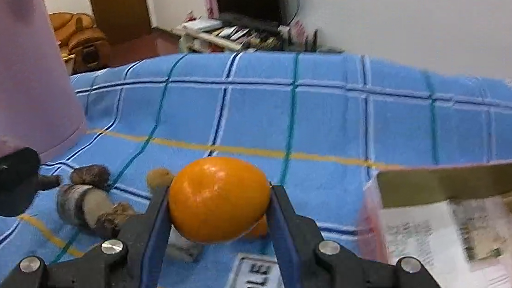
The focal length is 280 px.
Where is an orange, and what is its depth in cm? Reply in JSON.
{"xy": [218, 196], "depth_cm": 9.8}
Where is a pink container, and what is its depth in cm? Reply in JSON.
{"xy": [21, 78], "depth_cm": 27.2}
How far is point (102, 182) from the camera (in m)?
0.246
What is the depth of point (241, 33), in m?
1.867
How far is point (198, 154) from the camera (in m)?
0.289
